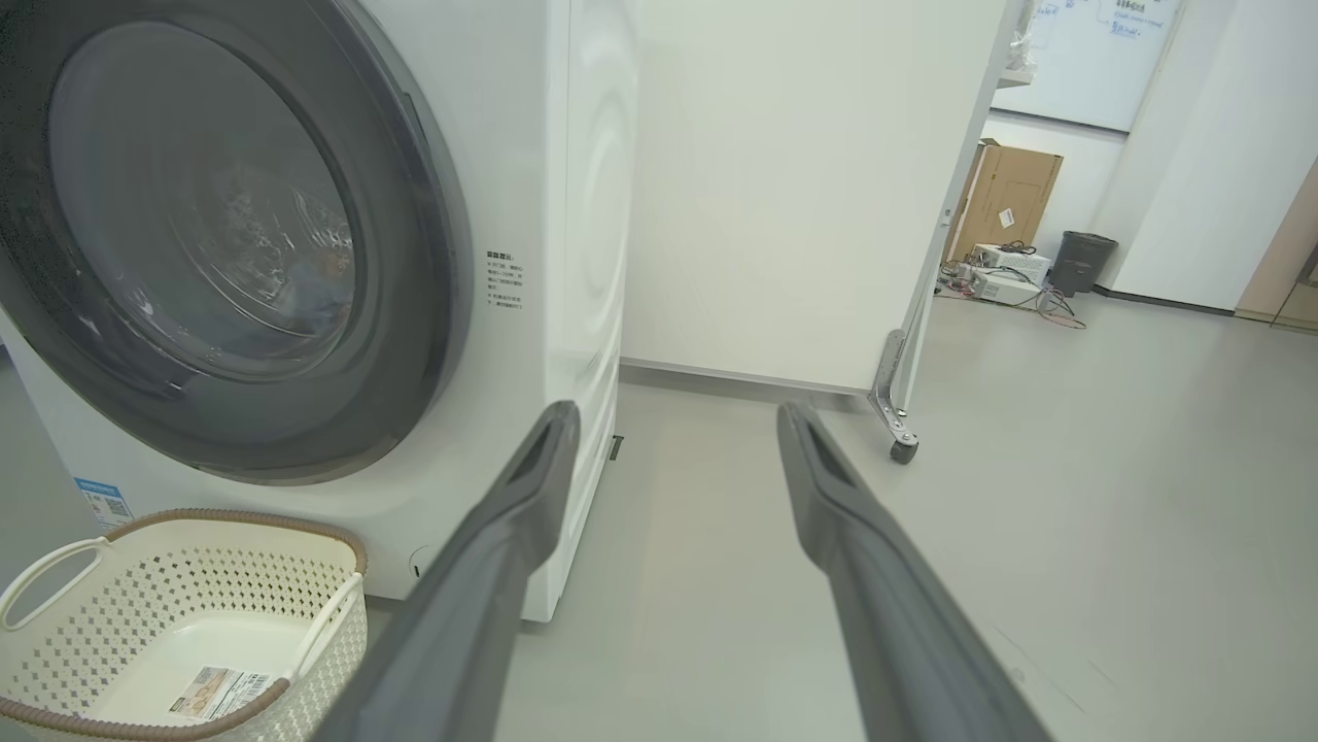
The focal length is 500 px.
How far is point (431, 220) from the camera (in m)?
0.35
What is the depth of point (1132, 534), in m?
0.89
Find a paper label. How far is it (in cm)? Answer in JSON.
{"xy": [227, 688], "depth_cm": 50.0}
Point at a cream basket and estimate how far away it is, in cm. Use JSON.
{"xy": [217, 588], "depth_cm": 56.0}
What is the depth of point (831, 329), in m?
1.08
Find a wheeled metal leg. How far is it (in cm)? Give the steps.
Location: (903, 449)
Edge pixels: (884, 347), (898, 462)
Size in the image = sqrt((898 - 884)**2 + (462 - 347)**2) = 116 px
Physical size ~ 25.8 cm
Distance from the camera = focal length * physical size / size in the image = 500 * 25.8 / 116 = 111.2 cm
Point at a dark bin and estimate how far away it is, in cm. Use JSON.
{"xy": [1086, 248], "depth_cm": 266.4}
